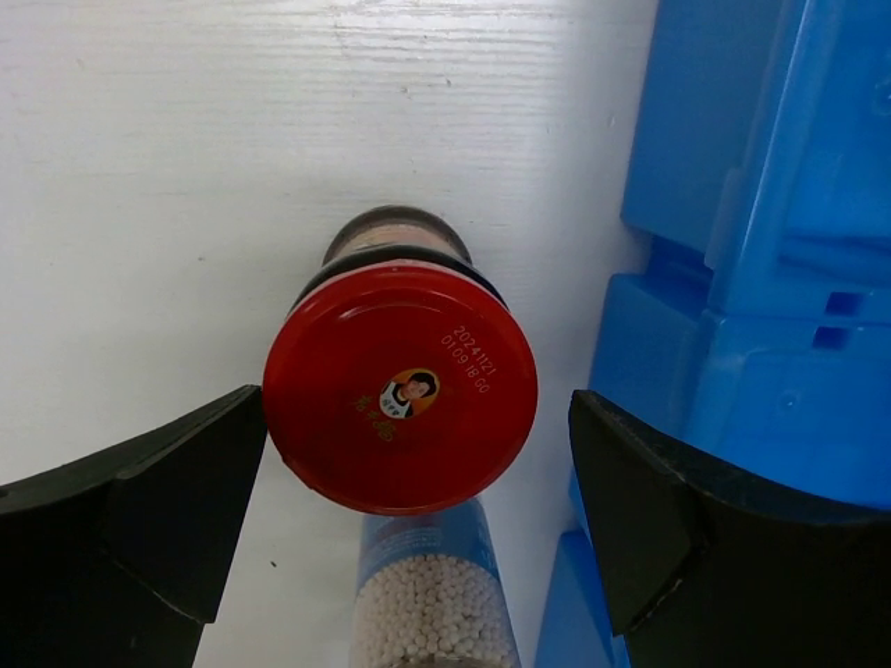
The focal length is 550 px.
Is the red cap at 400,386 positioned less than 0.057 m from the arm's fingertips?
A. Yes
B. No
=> A
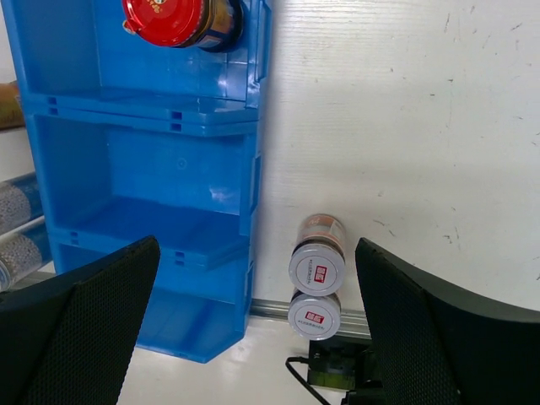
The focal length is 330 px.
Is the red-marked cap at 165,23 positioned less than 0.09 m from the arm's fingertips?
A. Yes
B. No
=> B
